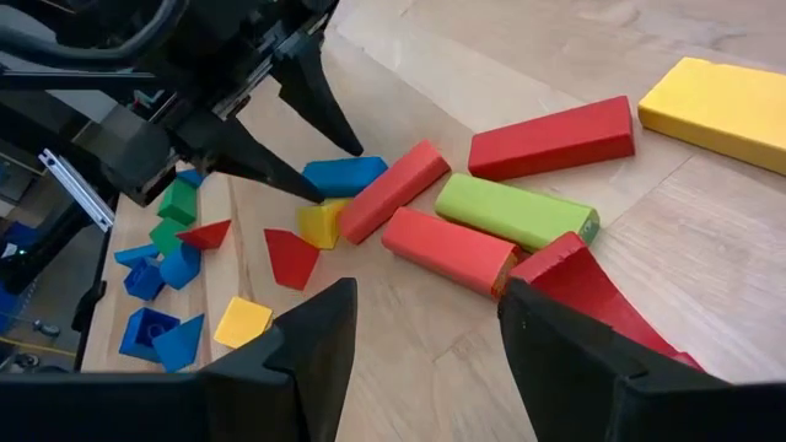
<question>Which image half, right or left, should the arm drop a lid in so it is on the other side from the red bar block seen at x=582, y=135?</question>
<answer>Left.</answer>
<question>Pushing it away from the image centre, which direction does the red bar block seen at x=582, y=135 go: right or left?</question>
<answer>Right.</answer>
